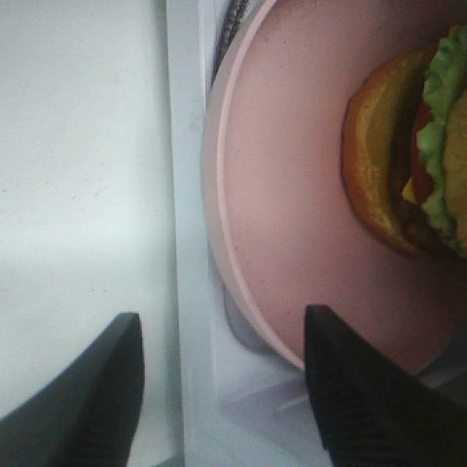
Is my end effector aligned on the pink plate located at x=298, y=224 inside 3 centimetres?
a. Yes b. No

b

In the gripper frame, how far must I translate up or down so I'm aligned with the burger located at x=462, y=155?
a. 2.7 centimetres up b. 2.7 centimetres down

a

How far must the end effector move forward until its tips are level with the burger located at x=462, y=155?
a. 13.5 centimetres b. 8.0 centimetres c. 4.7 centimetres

b

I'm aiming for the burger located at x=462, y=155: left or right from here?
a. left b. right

b

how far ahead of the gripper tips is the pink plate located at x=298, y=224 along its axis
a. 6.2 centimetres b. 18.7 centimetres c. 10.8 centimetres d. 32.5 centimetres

c

